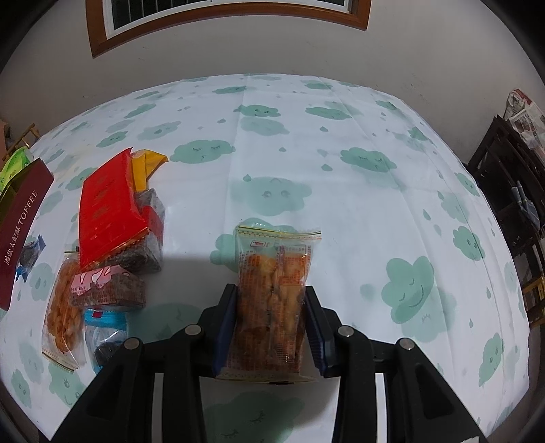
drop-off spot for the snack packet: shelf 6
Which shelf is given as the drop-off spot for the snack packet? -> The drop-off spot is shelf 6.
Say how far the red packet located at (x=105, y=217) is from the cloud tablecloth located at (x=358, y=190). Answer in centimetres. -> 20.9 centimeters.
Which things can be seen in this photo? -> There is a clear packet of brown snacks, a cluster of other packets, a dark red box, a patterned tablecloth and a black gripper.
camera to the red packet located at (x=105, y=217) distance pls
Answer in centimetres. -> 10.9 centimeters.
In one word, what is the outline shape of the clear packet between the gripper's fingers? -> Rectangular
How far into the scene is the cloud tablecloth located at (x=358, y=190), counting from the camera, in centimetres? -> 18.1 centimeters.
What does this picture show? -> A black two-fingered gripper is positioned at a clear packet of brown food on a cloth-covered table, with more packets off to the left.
